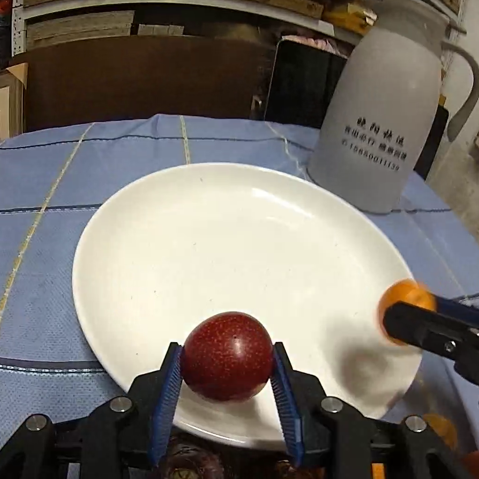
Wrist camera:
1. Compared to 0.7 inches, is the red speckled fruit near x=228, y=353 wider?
Yes
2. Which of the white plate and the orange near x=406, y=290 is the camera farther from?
The white plate
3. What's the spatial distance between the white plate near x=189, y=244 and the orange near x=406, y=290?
Approx. 6.4 inches
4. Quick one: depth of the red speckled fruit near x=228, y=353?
Approx. 4.1 inches
